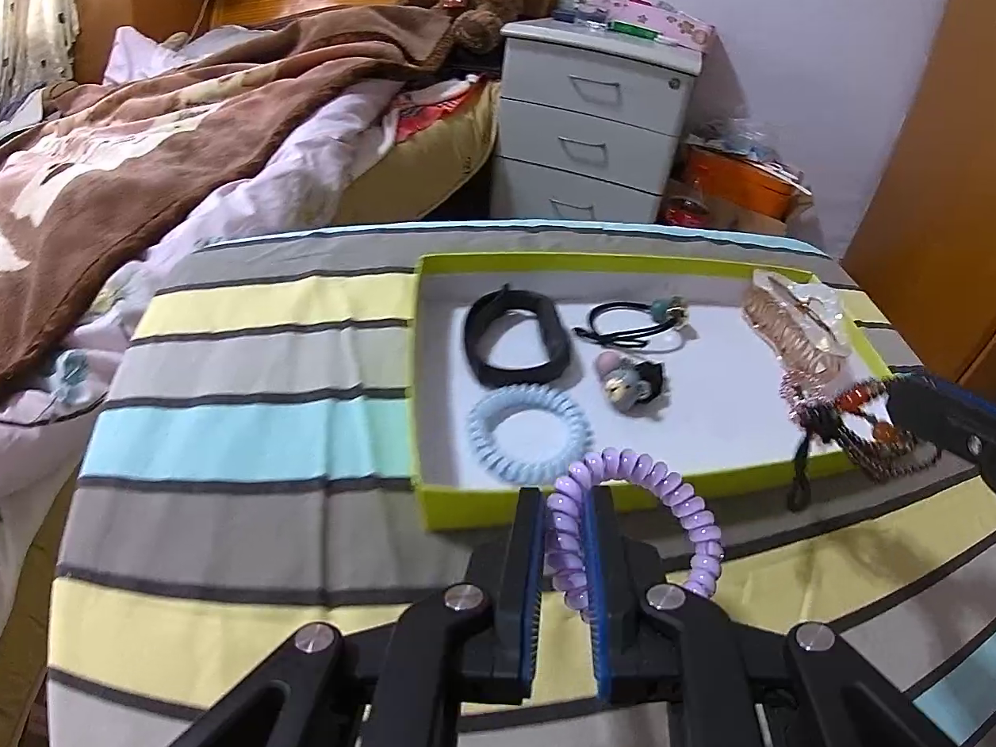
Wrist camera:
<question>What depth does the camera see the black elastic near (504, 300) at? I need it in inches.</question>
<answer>10.6 inches</answer>
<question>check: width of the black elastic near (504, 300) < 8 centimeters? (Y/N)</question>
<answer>Y</answer>
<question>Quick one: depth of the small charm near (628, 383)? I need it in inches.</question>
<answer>9.1 inches</answer>
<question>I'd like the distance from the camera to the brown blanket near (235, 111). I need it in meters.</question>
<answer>0.624 meters</answer>
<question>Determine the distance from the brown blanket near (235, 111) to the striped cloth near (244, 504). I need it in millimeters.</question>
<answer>818 millimeters</answer>
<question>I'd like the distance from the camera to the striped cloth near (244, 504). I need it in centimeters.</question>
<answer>17.3 centimeters</answer>
